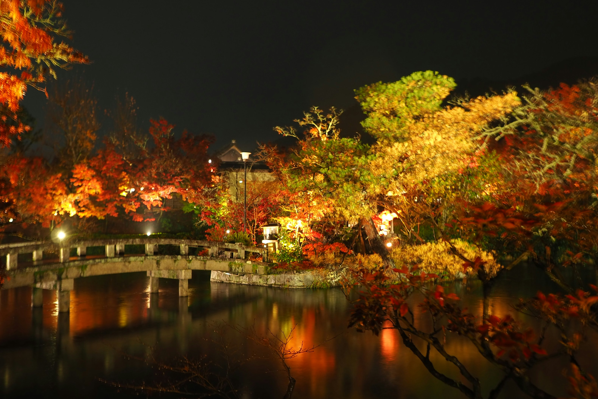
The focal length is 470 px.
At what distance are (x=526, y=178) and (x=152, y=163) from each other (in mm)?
17126

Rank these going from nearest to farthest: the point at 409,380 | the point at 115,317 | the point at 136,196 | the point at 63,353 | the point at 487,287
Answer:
the point at 487,287
the point at 409,380
the point at 63,353
the point at 115,317
the point at 136,196

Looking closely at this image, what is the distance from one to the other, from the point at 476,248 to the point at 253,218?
9.05m

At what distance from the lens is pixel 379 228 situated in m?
18.5

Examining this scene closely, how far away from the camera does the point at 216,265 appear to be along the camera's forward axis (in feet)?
52.4

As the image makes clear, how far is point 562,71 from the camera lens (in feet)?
163

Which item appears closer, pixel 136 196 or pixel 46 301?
pixel 46 301

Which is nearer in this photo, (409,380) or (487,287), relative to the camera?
(487,287)

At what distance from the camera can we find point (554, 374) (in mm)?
8553

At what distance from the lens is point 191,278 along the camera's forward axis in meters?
19.6

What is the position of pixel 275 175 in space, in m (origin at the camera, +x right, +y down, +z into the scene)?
(-1.01, -1.05, 20.53)

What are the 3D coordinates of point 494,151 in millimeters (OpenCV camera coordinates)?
(6859, -1676, 16410)

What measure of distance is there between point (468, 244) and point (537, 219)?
1428 centimetres

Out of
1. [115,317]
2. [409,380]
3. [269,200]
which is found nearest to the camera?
[409,380]

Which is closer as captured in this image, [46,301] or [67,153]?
[46,301]

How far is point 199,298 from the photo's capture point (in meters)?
16.0

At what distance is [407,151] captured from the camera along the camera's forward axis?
1490 centimetres

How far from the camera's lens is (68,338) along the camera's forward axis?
11431 millimetres

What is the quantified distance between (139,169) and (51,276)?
1138 centimetres

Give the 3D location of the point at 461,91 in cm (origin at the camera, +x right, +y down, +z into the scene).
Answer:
(1856, -1230, 5361)

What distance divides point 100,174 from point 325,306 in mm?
14988

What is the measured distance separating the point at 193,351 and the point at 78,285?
11028mm

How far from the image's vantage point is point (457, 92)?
175ft
